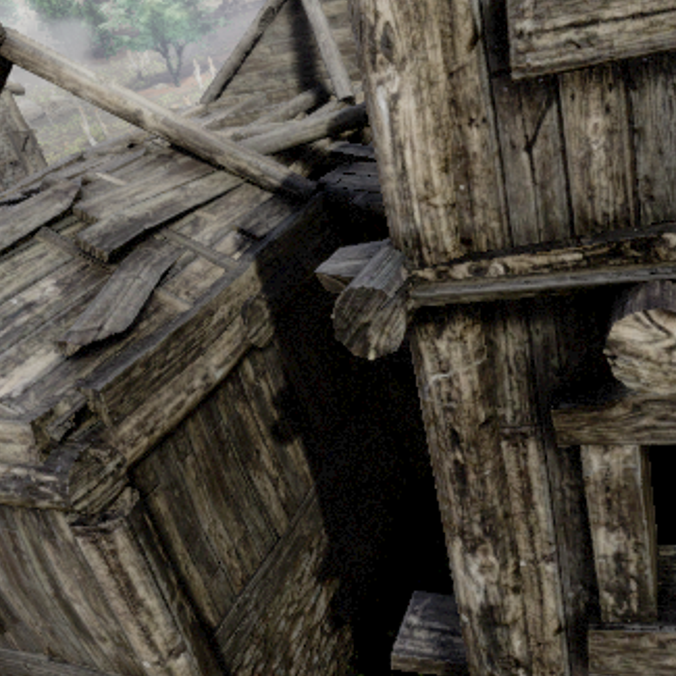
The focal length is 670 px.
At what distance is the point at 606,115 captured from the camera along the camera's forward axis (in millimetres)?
2173

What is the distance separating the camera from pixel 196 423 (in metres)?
7.13

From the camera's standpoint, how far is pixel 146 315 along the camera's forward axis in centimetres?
707

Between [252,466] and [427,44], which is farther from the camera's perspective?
[252,466]

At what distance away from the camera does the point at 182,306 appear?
23.7 feet

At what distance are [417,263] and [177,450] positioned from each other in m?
4.81

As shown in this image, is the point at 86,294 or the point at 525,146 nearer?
the point at 525,146

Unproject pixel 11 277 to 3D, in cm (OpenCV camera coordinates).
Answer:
(-320, -65, 700)

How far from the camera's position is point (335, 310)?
263cm

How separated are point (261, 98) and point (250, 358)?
12864mm

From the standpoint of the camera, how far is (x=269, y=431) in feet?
26.4

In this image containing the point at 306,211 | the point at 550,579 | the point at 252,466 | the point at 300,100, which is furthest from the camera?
the point at 300,100

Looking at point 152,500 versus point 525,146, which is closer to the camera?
point 525,146

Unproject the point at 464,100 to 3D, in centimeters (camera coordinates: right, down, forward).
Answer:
(48, -89, 236)

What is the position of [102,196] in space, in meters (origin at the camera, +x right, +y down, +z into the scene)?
(-2.75, -1.72, 8.10)

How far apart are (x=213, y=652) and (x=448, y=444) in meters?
4.91

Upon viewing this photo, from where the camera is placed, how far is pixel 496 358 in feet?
9.36

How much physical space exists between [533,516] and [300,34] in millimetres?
17047

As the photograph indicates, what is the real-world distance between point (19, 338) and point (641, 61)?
600 cm

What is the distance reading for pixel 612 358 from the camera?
217cm

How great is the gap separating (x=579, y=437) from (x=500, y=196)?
3.52 ft

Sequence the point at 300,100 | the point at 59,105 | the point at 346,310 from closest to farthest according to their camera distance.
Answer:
the point at 346,310 → the point at 300,100 → the point at 59,105

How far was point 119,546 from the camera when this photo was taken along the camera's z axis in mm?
6088
